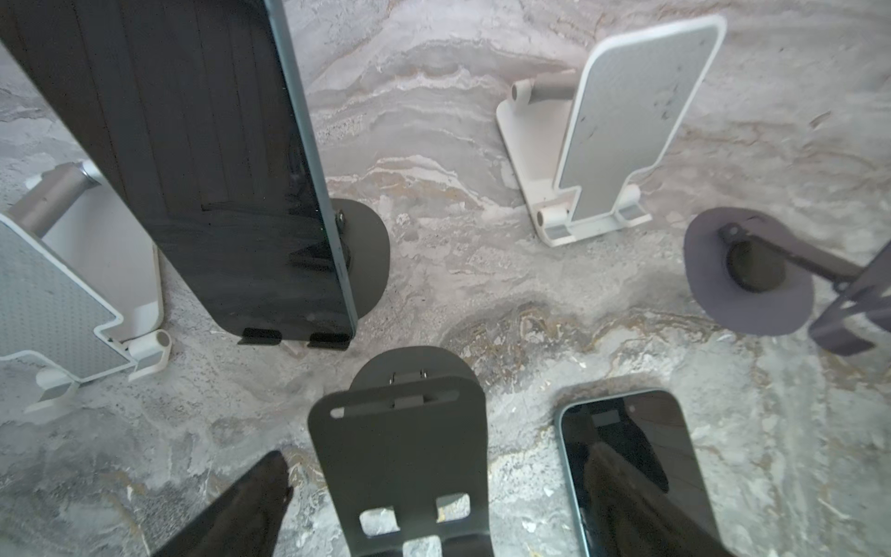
Q: please estimate depth for the phone stand at (400, 442)
A: The camera is 100 millimetres from the phone stand at (400, 442).
Q: Distance of the white stand at (589, 130) from the gripper fingertips?
A: roughly 154 millimetres
Q: left or right for the phone stand at (400, 442)
A: It's left for the phone stand at (400, 442).
